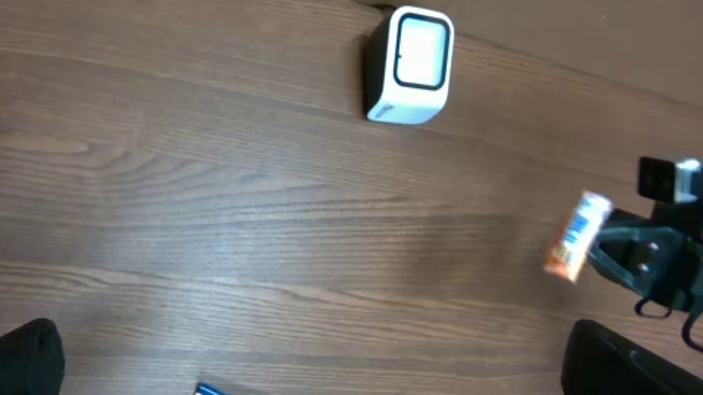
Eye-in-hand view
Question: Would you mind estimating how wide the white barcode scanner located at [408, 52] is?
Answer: approximately 0.105 metres

